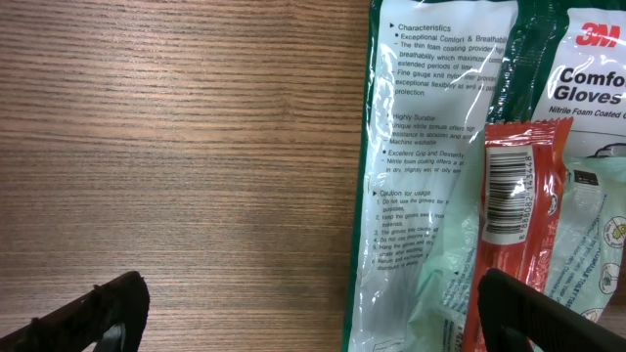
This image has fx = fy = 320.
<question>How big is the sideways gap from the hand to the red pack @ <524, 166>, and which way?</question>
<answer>67 millimeters to the right, approximately.</answer>
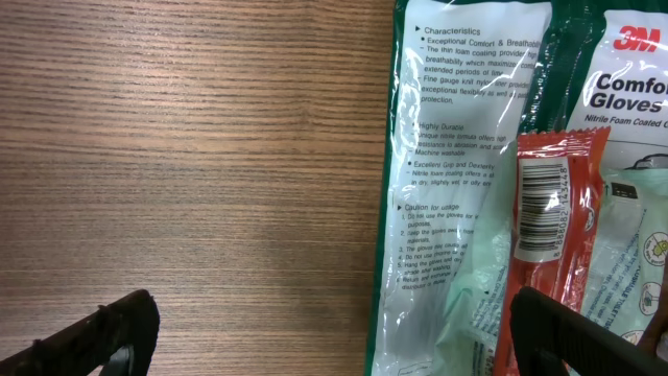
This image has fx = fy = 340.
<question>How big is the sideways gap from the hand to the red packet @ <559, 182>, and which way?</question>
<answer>68 millimeters to the right, approximately.</answer>
